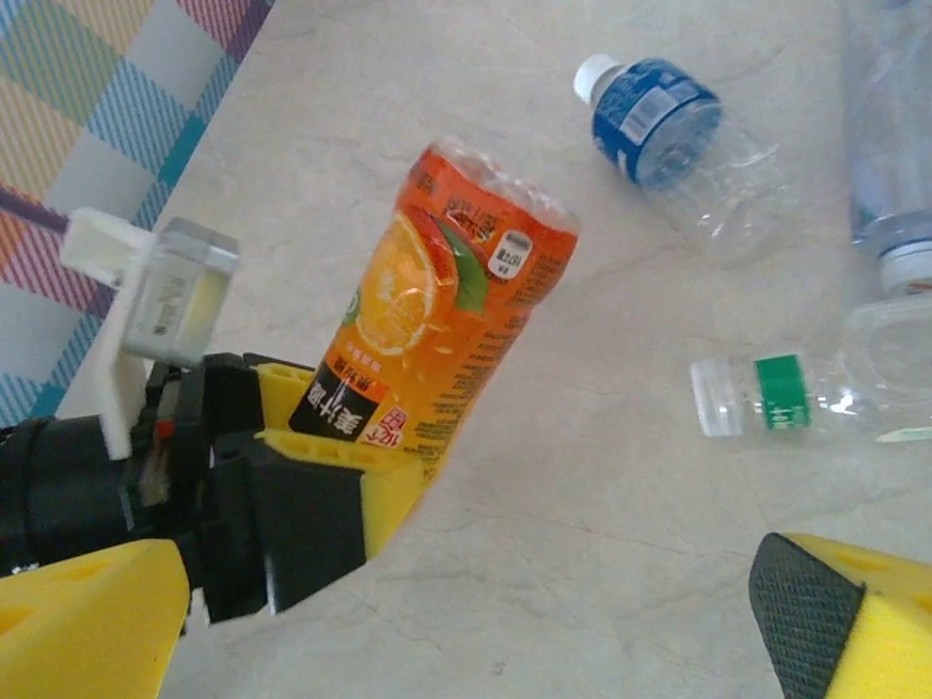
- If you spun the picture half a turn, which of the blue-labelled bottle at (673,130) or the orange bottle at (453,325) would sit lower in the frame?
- the blue-labelled bottle
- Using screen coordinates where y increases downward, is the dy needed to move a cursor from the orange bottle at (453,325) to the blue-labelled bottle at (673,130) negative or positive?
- negative
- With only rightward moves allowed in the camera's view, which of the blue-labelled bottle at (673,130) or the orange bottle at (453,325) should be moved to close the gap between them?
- the orange bottle
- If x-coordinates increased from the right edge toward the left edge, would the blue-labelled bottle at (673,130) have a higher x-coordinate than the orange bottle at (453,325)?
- no
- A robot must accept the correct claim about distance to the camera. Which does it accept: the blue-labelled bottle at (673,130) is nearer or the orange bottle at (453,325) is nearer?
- the orange bottle is nearer
